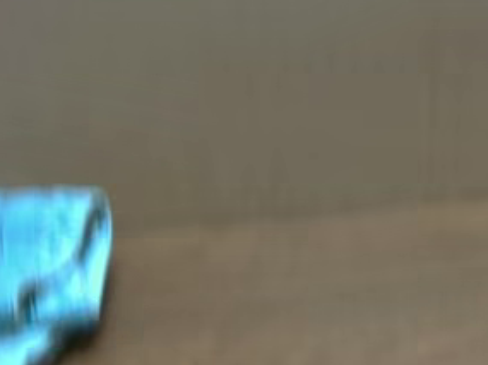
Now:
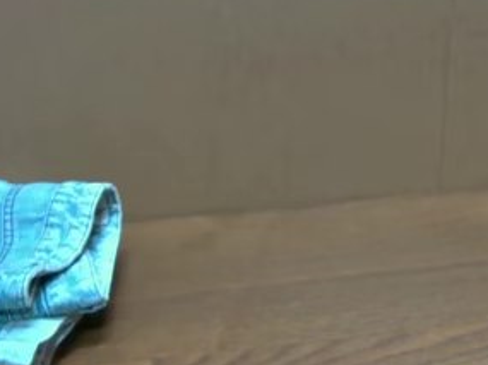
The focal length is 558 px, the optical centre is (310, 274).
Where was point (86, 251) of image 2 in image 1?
[76, 261]
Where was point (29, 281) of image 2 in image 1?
[19, 293]
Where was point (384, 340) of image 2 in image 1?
[374, 350]
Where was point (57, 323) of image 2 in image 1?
[45, 333]
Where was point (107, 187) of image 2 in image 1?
[96, 194]
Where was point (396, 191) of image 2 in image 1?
[386, 202]
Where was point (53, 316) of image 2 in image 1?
[42, 327]
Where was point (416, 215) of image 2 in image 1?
[406, 225]
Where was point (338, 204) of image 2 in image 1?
[328, 215]
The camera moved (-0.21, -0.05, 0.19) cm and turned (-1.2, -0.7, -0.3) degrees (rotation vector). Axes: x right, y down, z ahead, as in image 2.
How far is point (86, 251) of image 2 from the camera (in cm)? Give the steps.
In image 1: (76, 261)
Lens distortion: small
With the camera's turn undone = (76, 261) rotated by (1.2, 0.7, 0.3) degrees = (84, 248)
Shift in y = 248 - 251 = -3 px, too small to triangulate
Estimated depth: about 44.5 cm
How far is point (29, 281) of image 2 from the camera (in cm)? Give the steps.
In image 1: (19, 293)
Lens distortion: small
With the camera's turn undone = (19, 293) rotated by (1.2, 0.7, 0.3) degrees = (28, 280)
Shift in x = 28 - 29 = -1 px, too small to triangulate
Estimated depth: about 37.5 cm
